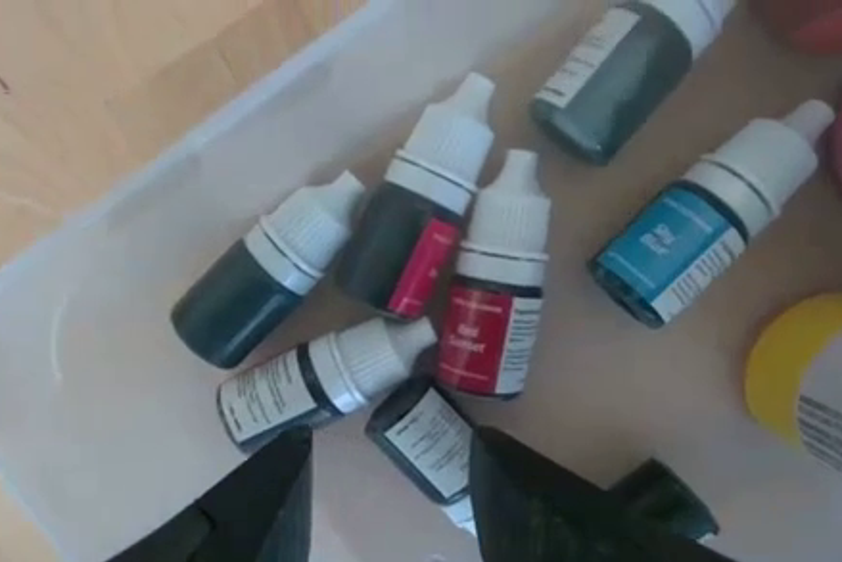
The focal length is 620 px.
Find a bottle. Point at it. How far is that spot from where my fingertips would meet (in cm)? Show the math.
Where the fingertips would meet: pixel (399, 450), depth: about 10.9 cm
Bottle: pixel (712, 211), depth: about 11.1 cm
Ahead = object depth - fingertip depth = 11.1 - 10.9 = 0.2 cm
Right of the fingertips: about 5.7 cm
Down from the fingertips: about -4.2 cm
Distance = sqrt(ahead^2 + right^2 + down^2) = sqrt(0.2^2 + 5.7^2 + (-4.2)^2) = 7.1 cm
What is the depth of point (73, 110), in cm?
14.0
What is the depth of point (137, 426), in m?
0.155
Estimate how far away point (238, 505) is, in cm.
7.2
